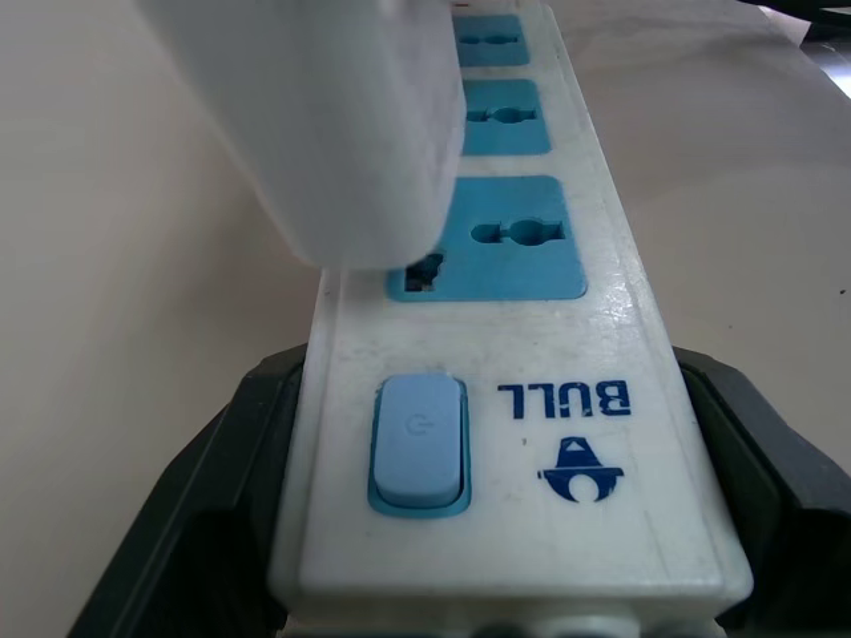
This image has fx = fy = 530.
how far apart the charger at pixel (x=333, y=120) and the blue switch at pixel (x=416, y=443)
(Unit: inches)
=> 1.5 in
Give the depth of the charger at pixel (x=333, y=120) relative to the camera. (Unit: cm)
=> 5.6 cm
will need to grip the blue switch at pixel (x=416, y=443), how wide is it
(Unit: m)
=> 0.012 m
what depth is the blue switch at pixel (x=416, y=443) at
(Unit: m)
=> 0.065 m
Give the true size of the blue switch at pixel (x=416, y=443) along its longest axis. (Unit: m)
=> 0.018 m
